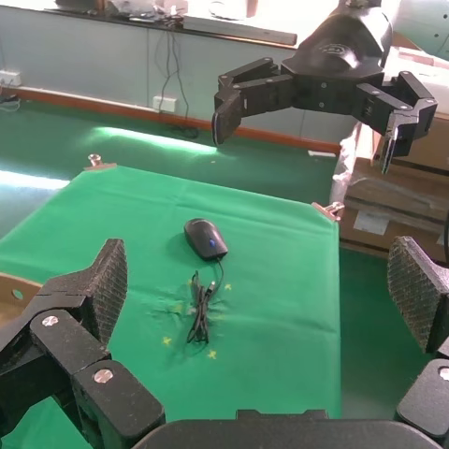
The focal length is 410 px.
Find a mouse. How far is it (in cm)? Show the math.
Pixel: (203, 234)
Opposite edges: (192, 245), (219, 232)
Span in pixels = √((219 − 192)² + (245 − 232)²) = 30 px
Real span ≈ 5.5 cm
Depth = focal length × real span / span in pixels = 410 × 5.5 / 30 = 75.2 cm
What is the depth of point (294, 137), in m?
3.16
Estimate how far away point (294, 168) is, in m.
2.84
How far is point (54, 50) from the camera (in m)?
3.16
